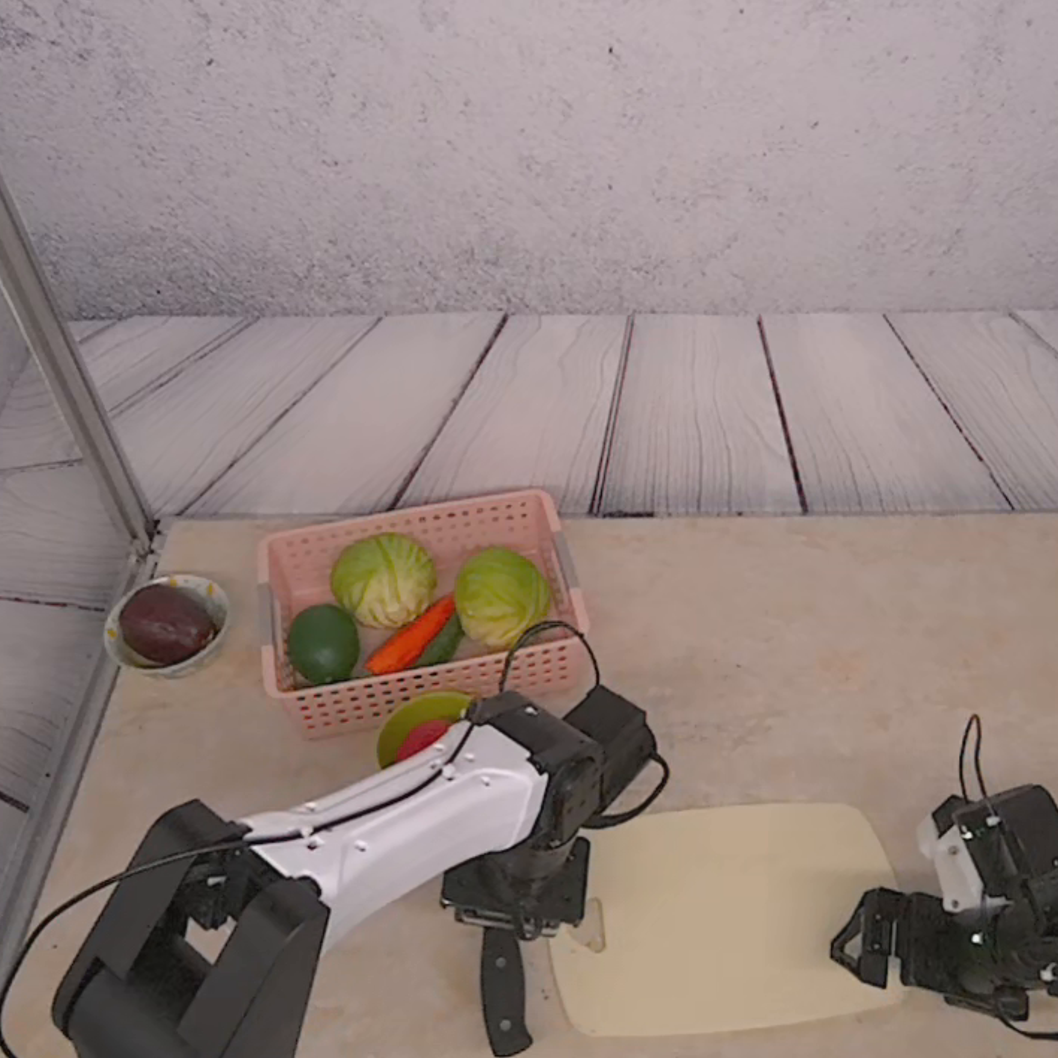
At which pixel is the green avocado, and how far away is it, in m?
(322, 644), 1.070 m
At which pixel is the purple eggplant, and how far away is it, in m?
(162, 623), 1.068 m
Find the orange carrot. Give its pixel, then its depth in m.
(414, 634), 1.111 m
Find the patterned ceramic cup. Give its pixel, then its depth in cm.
(165, 625), 106.5 cm
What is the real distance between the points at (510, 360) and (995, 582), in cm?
55.5
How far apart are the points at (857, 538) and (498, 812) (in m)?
0.728
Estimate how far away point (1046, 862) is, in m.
0.698
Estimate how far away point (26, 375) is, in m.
1.059
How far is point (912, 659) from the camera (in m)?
1.117
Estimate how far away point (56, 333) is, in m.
1.066
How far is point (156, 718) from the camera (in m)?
1.070
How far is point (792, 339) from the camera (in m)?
1.097
